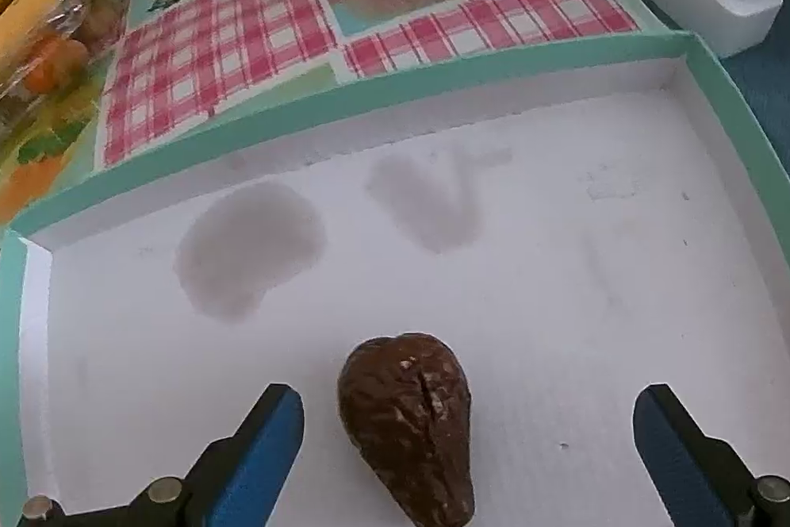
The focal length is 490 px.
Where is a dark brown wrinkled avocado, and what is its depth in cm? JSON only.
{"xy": [403, 390], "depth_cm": 11.5}
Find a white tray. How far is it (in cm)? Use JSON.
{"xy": [579, 228], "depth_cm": 16.0}
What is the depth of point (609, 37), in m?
0.156
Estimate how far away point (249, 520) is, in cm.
7.6
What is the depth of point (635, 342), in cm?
14.6
